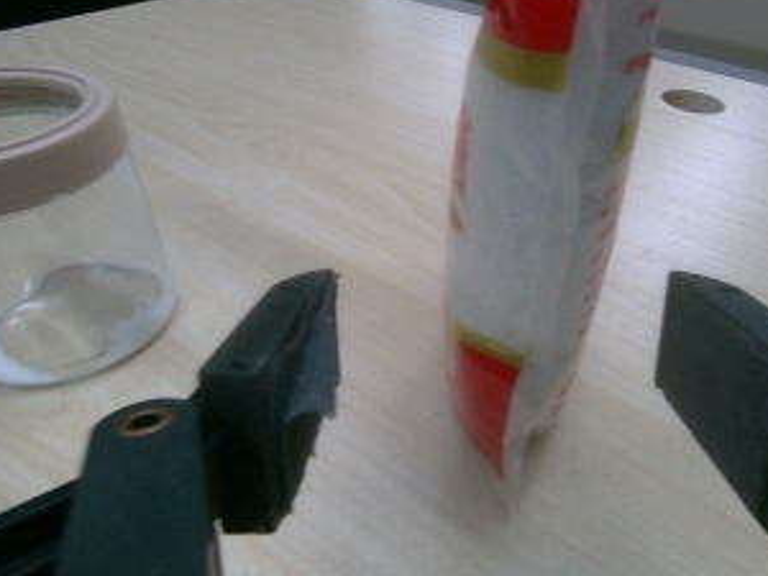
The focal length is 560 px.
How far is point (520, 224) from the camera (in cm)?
12.4
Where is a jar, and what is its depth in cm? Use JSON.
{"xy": [26, 218], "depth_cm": 16.5}
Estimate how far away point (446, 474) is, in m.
0.18
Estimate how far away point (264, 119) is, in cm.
39.0
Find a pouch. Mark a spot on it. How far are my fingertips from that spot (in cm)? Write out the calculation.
Where the fingertips would meet: pixel (491, 301), depth: about 11.2 cm
Pouch: pixel (538, 193), depth: about 11.8 cm
Forward = object depth - fingertip depth = 11.8 - 11.2 = 0.6 cm
Right of the fingertips: about 1.1 cm
Down from the fingertips: about -2.2 cm
Total distance = sqrt(forward^2 + right^2 + down^2) = sqrt(0.6^2 + 1.1^2 + (-2.2)^2) = 2.5 cm
